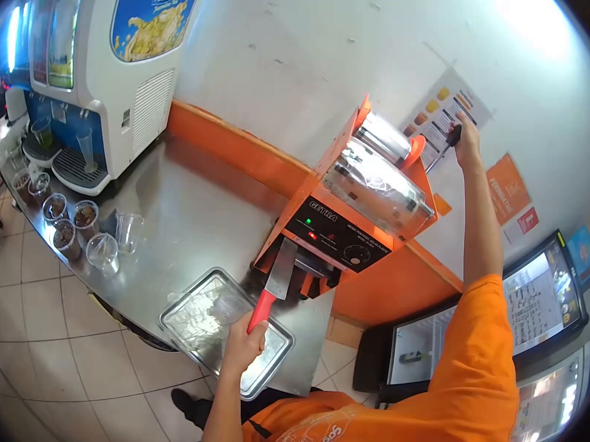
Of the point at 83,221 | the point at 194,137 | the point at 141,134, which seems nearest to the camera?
the point at 83,221

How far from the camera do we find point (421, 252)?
0.865 meters

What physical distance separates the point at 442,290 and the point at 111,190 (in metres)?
1.715

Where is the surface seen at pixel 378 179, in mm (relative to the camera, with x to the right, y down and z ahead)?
(122, -61, 313)

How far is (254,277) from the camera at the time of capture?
25.76 inches

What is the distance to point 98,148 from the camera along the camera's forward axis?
41.8cm

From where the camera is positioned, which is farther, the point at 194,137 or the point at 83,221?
the point at 194,137

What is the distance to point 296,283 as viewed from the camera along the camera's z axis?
71.2 cm

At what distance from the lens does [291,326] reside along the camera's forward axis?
2.021 ft

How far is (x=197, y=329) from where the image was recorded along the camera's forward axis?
48.7 cm

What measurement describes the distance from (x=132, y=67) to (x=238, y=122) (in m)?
0.438

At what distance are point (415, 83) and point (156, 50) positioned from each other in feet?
2.321

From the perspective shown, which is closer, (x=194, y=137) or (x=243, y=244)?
(x=194, y=137)

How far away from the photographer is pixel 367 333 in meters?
1.527

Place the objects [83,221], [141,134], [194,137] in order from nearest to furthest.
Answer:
1. [83,221]
2. [141,134]
3. [194,137]

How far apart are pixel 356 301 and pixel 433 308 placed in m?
0.577

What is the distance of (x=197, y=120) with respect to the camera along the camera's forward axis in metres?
0.735

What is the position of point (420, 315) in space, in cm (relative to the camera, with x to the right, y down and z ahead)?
(85.6, 63.6, 127.1)

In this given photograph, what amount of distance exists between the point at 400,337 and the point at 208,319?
1339mm

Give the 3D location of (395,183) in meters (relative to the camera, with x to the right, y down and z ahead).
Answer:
(0.152, -0.057, 0.318)

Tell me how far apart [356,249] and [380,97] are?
1.477ft

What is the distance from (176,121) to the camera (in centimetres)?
74.2

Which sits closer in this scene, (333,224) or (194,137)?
(333,224)
